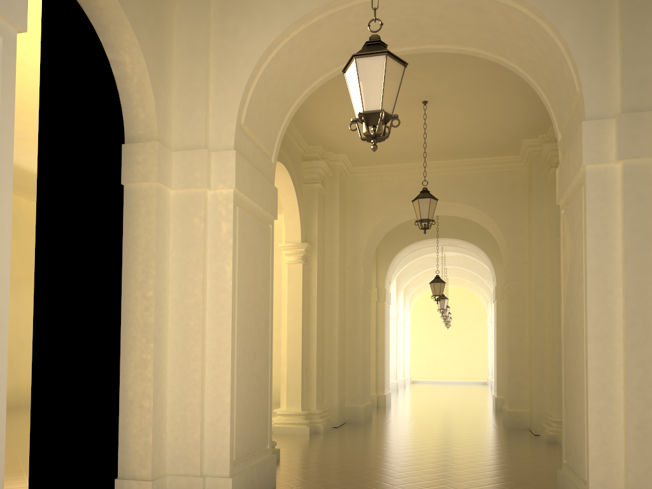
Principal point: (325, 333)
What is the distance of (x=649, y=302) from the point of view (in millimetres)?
5060

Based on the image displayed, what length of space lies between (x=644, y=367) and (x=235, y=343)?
408 centimetres

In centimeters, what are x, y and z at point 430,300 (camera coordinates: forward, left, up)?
(4033, -753, 236)

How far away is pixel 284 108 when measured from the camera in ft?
23.7

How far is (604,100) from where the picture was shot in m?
5.31

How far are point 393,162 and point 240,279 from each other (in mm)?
8927

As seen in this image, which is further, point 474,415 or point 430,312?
point 430,312

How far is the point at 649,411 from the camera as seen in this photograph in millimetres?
5023

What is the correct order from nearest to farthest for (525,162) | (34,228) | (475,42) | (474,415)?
(475,42), (525,162), (474,415), (34,228)

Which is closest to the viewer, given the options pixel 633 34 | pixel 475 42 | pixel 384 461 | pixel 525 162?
pixel 633 34

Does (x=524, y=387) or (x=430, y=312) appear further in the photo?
(x=430, y=312)

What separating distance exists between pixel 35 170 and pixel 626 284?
15.1 m

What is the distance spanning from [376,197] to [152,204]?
9303mm

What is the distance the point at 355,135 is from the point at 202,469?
8.77 m

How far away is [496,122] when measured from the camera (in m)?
11.6

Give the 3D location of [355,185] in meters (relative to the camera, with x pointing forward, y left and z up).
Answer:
(14.56, -0.77, 3.86)

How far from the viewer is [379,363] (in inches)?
739

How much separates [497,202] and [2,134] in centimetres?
1242

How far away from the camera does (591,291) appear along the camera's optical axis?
207 inches

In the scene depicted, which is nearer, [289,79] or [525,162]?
[289,79]

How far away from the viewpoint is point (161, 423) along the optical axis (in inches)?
237

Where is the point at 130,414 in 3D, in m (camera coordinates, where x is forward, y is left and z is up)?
(5.90, 2.07, -0.86)

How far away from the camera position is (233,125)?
6.19m
